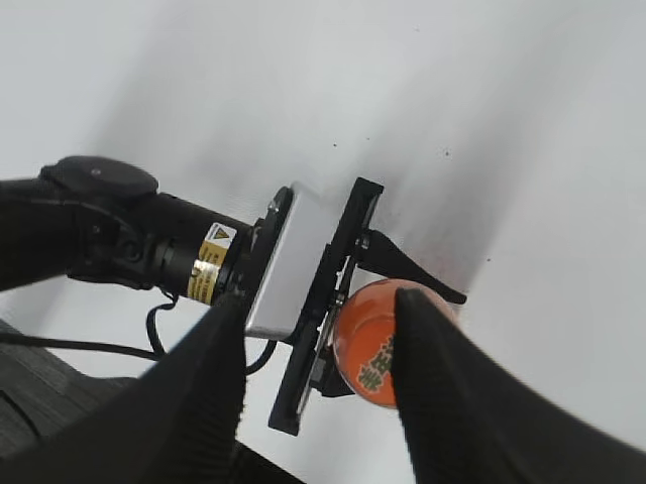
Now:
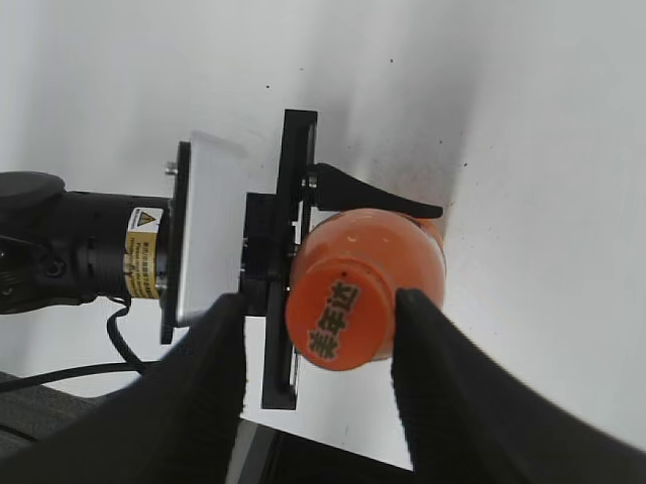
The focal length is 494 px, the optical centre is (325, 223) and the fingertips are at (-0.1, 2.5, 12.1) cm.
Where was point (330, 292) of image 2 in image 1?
[387, 341]
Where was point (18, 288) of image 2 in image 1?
[95, 262]
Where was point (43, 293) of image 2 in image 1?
[112, 272]
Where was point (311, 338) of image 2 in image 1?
[362, 371]
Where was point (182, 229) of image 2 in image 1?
[267, 259]
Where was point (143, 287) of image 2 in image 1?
[201, 291]
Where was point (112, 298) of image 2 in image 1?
[164, 292]
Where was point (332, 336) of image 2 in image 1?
[379, 375]
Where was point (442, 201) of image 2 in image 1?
[461, 285]
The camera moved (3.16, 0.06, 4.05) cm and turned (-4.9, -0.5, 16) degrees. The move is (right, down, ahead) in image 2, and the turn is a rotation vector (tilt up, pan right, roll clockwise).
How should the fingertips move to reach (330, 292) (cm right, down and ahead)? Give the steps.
Same point in image 1: (387, 341)
Lens distortion: small
With the camera's turn undone = (387, 341) rotated by (4.9, 0.5, -16) degrees = (414, 276)
Parallax in x = 414 - 330 = 84 px
Pixels from centre = 414 - 325 = 89 px
Depth = (focal length * move right - pixels from centre * move ahead) / parallax = (494 * 3.16 - 89 * 4.05) / 84 = (1561.04 - 360.45) / 84 = 1200.59 / 84 = 14.3 cm
Right of the camera = (x - centre x) * depth / focal length = (330 - 325) * 14.3 / 494 = 0.1 cm
Down from the camera = (y - centre y) * depth / focal length = (292 - 223) * 14.3 / 494 = 2.0 cm
From the fingertips = (right, down, depth) - fingertips = (0.1, 2.0, 14.3) - (-0.1, 2.5, 12.1) = (0.2, -0.5, 2.2) cm
If I closed now, would that point be between the fingertips? no
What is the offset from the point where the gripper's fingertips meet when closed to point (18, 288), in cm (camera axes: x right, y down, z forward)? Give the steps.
Same point in image 1: (95, 262)
Lens distortion: small
With the camera's turn undone = (95, 262) rotated by (4.9, 0.5, -16) degrees = (116, 281)
Parallax in x = 116 - 18 = 98 px
Pixels from centre = 116 - 325 = -209 px
Depth = (focal length * move right - pixels from centre * move ahead) / parallax = (494 * 3.16 - (-209) * 4.05) / 98 = (1561.04 - (-846.45)) / 98 = 2407.49 / 98 = 24.6 cm
Right of the camera: about -15.1 cm
Down from the camera: about 3.2 cm
From the fingertips = (right, down, depth) - fingertips = (-15.1, 3.2, 24.6) - (-0.1, 2.5, 12.1) = (-15.0, 0.7, 12.5) cm
If I closed now, would that point be between the fingertips? no
